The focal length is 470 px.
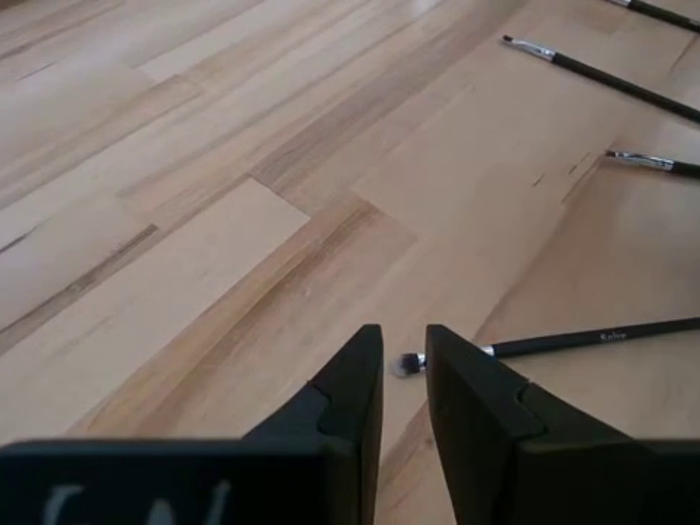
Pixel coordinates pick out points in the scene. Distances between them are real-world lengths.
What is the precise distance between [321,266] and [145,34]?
0.709ft

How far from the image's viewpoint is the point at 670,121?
277 mm

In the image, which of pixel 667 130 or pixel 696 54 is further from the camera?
pixel 696 54

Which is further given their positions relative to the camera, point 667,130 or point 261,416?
point 667,130

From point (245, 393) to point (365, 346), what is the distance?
9.8cm

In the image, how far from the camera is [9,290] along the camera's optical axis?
197 millimetres

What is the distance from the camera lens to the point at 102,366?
179mm

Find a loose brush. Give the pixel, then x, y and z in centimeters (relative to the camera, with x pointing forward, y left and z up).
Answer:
(563, 340), at (18.9, -8.7, -3.2)

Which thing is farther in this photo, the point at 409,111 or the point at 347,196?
the point at 409,111

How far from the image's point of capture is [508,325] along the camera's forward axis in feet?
0.64

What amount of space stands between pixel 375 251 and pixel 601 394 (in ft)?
0.36

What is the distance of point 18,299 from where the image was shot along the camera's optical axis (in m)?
0.19

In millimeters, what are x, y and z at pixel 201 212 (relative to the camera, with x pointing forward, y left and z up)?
(224, 70, 24)

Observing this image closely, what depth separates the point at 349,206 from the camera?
0.753 feet

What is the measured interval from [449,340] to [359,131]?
18.9 centimetres

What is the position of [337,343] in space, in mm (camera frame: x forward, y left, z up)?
(188, 5, -32)

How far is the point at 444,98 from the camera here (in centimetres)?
28.1

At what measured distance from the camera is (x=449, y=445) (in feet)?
0.28
